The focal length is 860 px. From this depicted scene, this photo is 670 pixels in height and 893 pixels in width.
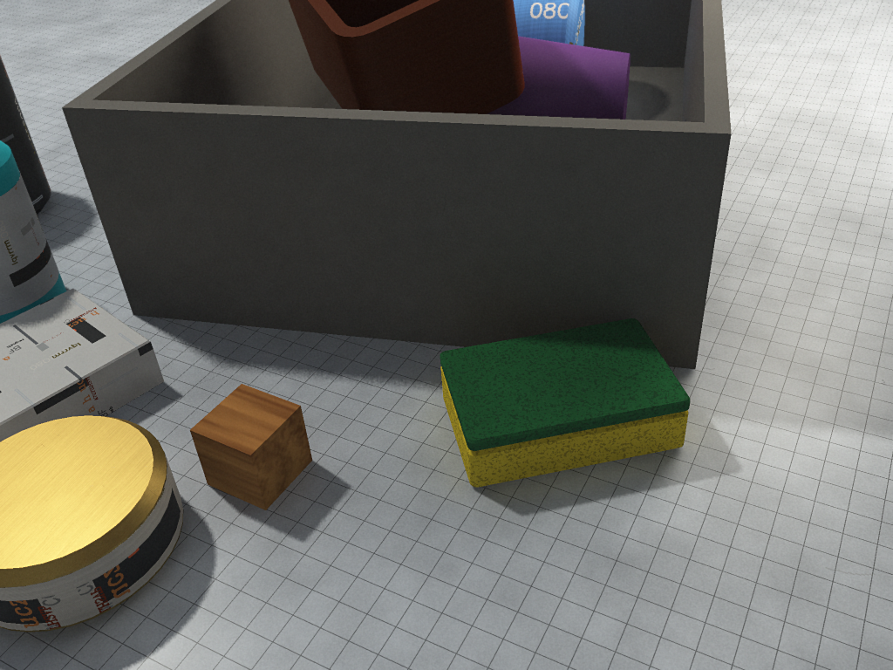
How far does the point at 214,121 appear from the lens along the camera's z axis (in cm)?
38.6

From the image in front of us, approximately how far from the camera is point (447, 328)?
1.405 feet

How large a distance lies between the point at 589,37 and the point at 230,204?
1.365 feet

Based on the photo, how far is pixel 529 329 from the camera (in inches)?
16.42

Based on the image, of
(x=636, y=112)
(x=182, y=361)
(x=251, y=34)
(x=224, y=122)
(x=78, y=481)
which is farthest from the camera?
(x=636, y=112)

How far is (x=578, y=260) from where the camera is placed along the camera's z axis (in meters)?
0.387

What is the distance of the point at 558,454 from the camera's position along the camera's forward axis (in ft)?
1.158

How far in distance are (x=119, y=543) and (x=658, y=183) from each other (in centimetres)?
25.2

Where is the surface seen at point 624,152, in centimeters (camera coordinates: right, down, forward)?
(7.3, -7.5, 35.1)

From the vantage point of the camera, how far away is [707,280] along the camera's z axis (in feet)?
1.242

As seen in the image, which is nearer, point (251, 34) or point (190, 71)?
point (190, 71)

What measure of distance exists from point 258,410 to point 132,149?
148 millimetres

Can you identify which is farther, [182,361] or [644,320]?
[182,361]

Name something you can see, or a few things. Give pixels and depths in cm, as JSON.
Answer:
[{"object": "cube", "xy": [252, 445], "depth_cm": 33.9}, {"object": "can", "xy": [81, 519], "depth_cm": 30.9}]

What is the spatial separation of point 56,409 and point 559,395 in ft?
0.735

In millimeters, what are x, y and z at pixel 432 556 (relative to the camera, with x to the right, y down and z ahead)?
(-6, 85, 330)

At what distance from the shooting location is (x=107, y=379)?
0.399 m

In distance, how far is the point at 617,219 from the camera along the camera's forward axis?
370 mm
